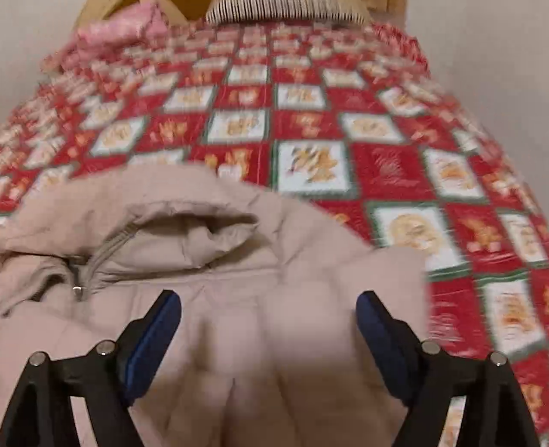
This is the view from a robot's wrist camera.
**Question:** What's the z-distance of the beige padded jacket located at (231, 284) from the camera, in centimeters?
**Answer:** 17.2 centimeters

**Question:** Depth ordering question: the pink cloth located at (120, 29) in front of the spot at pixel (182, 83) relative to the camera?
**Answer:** Nope

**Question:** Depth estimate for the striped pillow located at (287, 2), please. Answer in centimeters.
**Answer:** 78.8 centimeters

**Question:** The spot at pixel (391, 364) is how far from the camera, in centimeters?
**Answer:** 7.3 centimeters

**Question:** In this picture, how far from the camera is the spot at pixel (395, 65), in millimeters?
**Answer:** 559 millimeters

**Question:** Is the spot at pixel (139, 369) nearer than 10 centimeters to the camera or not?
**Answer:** Yep

